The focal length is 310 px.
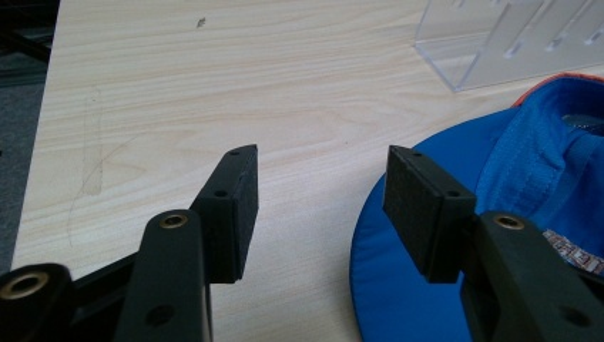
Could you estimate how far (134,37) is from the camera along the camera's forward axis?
0.250 metres

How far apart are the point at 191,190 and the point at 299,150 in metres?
0.068

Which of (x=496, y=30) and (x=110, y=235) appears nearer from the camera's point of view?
(x=110, y=235)

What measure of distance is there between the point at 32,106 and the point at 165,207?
119.9cm

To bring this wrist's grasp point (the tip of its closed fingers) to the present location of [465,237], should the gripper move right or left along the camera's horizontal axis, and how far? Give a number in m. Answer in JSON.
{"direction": "right", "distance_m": 0.036}

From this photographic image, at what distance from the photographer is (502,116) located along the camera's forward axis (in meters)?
0.159

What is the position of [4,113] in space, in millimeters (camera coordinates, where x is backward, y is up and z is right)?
(-987, 186, -954)

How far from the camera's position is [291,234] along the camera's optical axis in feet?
0.527

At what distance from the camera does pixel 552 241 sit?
0.164 m

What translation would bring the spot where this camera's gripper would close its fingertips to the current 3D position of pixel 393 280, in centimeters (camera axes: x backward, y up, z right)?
(-2.8, -5.3, 3.6)

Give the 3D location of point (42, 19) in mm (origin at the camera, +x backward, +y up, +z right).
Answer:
(-1277, 632, -1081)

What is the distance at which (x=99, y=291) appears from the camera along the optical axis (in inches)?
2.62

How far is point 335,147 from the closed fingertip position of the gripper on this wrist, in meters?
0.091

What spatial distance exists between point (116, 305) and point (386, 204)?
3.50 inches

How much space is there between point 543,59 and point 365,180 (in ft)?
0.593

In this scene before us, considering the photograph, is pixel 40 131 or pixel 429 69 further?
pixel 429 69

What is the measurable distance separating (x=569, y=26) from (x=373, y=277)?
22.6 cm

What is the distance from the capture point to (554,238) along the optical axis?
16.5 centimetres

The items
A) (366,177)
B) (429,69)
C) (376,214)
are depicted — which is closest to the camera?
(376,214)

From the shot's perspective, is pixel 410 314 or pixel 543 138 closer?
pixel 410 314

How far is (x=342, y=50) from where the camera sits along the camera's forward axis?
25.8cm

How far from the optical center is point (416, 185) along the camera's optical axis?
0.087m

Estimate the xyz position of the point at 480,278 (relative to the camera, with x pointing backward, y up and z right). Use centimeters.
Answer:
(-7.0, -2.5, 4.1)

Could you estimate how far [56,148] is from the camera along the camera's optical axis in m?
0.182

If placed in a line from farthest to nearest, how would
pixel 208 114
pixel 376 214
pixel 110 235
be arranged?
pixel 208 114, pixel 110 235, pixel 376 214

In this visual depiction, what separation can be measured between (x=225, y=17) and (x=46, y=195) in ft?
0.652

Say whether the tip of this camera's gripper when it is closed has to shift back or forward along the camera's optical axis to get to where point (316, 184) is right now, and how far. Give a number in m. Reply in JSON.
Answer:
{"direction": "forward", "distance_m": 0.072}
